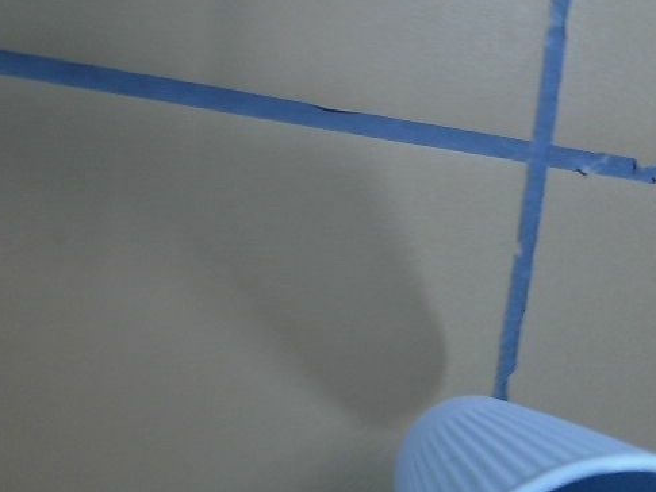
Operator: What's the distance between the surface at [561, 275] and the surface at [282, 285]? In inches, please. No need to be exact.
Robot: 5
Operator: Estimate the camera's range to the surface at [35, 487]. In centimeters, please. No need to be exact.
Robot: 27
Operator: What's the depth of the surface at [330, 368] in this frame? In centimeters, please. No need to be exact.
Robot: 28
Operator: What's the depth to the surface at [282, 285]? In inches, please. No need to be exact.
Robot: 11
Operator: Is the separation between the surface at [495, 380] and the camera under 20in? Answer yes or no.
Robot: yes
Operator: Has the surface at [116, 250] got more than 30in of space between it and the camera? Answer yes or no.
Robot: no
